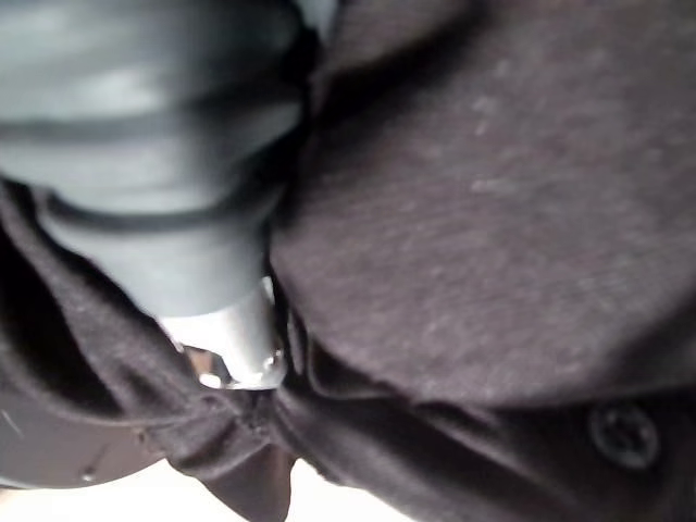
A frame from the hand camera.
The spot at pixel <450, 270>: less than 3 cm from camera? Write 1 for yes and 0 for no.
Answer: 0
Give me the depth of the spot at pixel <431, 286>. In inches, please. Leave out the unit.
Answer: 2.9
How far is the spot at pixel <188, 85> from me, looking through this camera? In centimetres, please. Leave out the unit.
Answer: 5.0
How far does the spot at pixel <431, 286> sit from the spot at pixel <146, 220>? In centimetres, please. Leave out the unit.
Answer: 5.7
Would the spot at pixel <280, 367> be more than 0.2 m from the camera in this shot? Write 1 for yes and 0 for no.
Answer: 0
